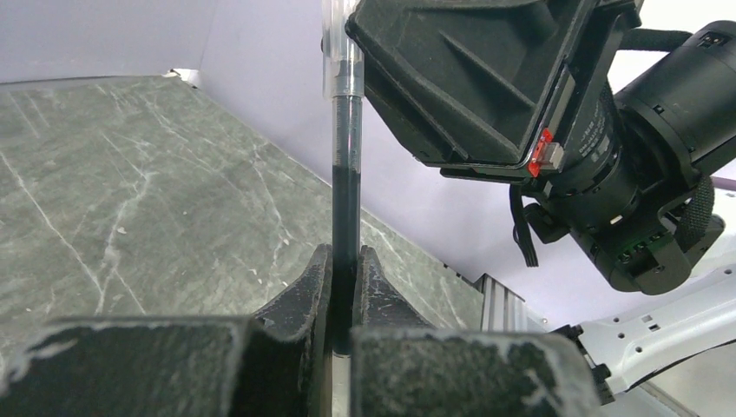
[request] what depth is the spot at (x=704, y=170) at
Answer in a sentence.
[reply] It's roughly 0.211 metres from the lens.
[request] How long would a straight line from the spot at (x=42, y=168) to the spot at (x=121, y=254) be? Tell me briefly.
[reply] Roughly 0.143 metres.
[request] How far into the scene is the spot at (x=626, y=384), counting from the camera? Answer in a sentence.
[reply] It's 0.372 metres away.
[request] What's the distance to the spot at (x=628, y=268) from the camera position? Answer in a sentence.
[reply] The depth is 0.236 metres.
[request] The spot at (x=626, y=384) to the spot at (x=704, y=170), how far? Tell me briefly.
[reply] About 0.263 metres, straight-line.
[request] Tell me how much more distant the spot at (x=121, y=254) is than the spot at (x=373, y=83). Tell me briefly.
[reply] Around 0.246 metres, I think.
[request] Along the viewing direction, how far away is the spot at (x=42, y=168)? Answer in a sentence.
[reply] It's about 0.409 metres away.
